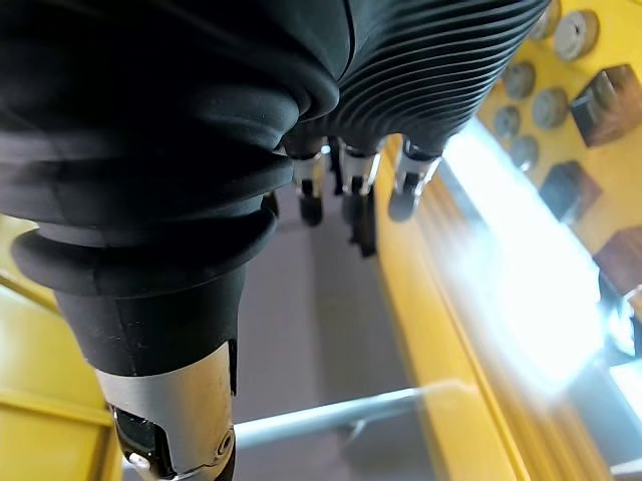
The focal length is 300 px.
What's the z-distance of point <211, 390> from the camera? -> 70 mm
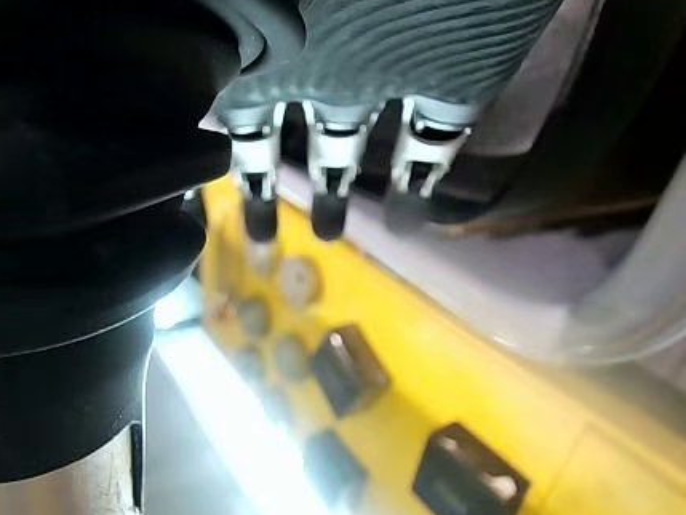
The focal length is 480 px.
What's the z-distance of point <445, 59> from the camera? -> 94 mm
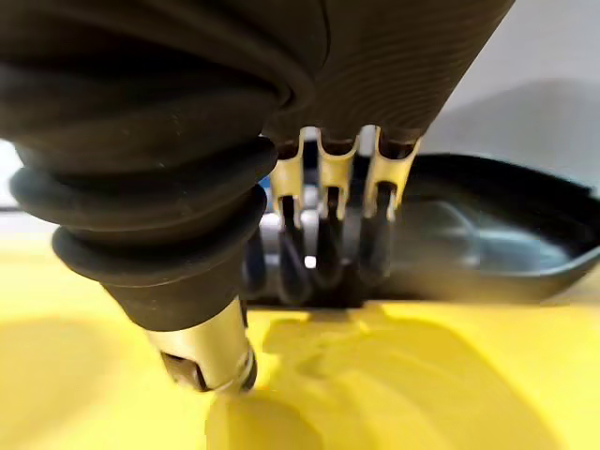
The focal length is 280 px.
What's the z-distance of point <340, 375> from the camera? -> 124 mm
